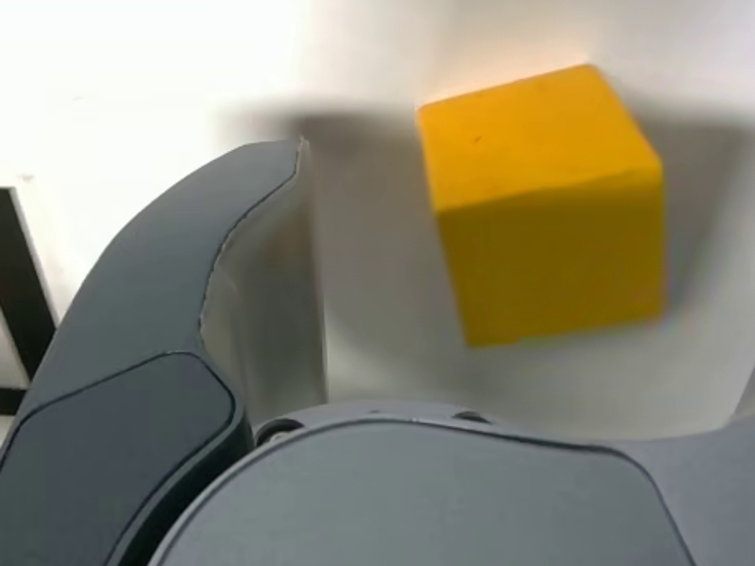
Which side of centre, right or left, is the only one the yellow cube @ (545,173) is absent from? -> left
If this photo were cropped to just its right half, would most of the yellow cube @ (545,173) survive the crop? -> yes
